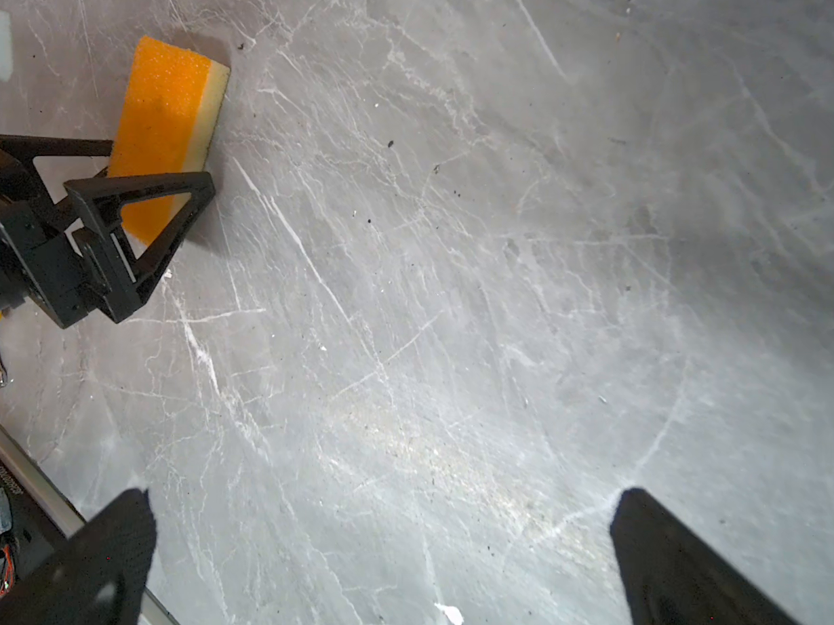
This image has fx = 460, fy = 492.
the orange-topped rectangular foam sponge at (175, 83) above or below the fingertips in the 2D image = above
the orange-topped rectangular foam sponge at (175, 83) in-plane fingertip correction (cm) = 12.8 to the left, 4.8 up
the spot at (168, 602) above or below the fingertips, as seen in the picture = below
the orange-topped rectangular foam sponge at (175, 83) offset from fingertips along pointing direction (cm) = 23.6
